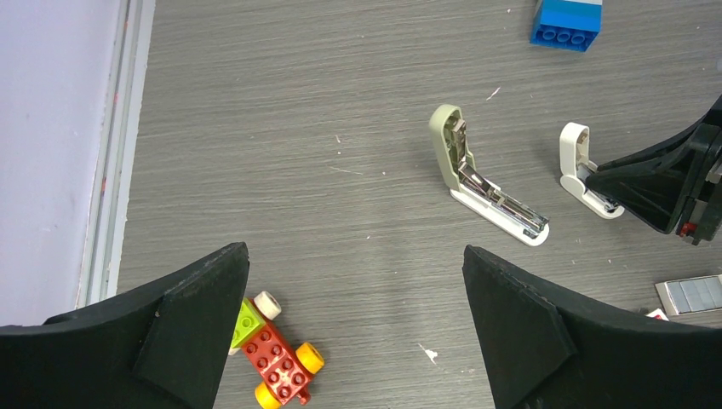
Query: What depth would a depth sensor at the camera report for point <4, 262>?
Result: 14.0 inches
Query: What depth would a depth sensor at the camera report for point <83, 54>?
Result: 18.6 inches
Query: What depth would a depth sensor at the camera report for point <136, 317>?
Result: 3.0 inches
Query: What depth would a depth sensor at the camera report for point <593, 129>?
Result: 15.6 inches
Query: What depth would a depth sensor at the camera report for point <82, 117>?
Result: 18.3 inches
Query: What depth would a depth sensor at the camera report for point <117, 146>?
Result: 17.8 inches
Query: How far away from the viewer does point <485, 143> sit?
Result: 15.8 inches
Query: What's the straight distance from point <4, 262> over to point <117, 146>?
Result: 6.6 inches
